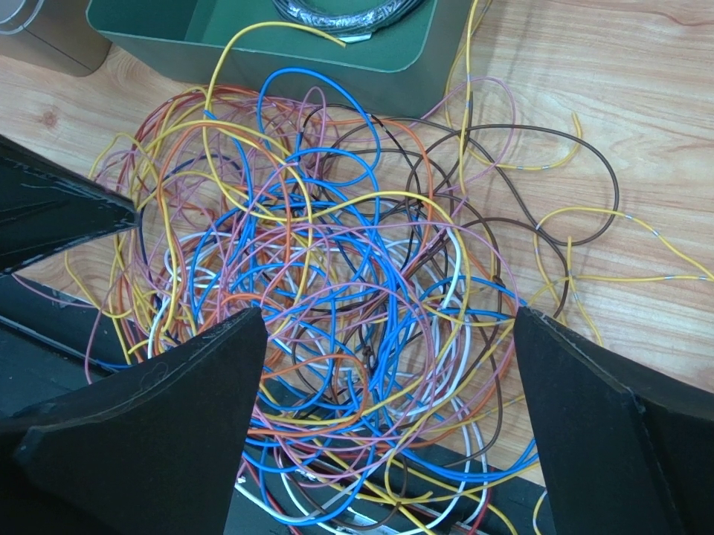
Q1. Tell me: pixel (169, 258) or pixel (451, 56), which is nearer the camera? Reply in plain English.
A1. Looks like pixel (451, 56).

Q2. Estimate the distance from the camera to pixel (185, 218). Reply in plain English.
A2. I'd say 32.0 centimetres.

Q3. Please tell me the depth of pixel (471, 407) as seen from the camera. Reply in plain English.
A3. Approximately 24.3 centimetres.

Q4. Looking at this photo, what's the depth of pixel (314, 313)? Reply in plain English.
A4. It's roughly 27.3 centimetres from the lens.

